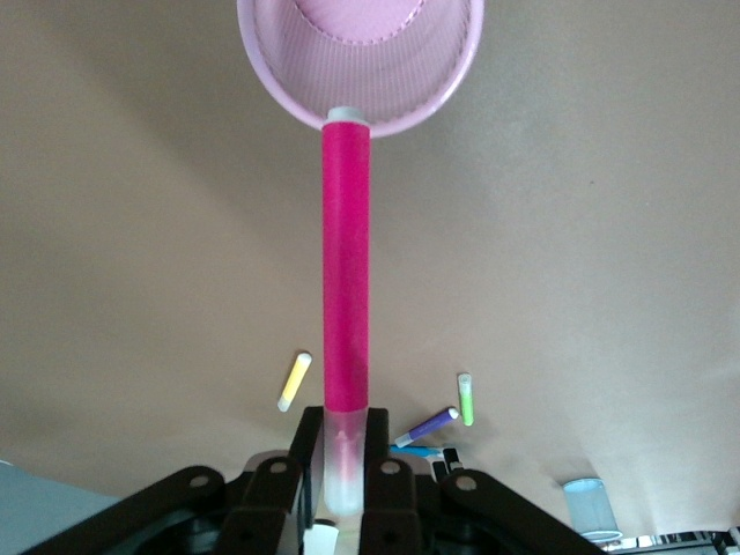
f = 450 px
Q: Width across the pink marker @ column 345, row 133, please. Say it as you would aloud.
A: fourteen millimetres
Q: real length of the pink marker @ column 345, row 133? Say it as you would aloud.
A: one hundred thirty-six millimetres
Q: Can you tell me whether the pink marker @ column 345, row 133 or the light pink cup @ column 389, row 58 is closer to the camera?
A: the pink marker
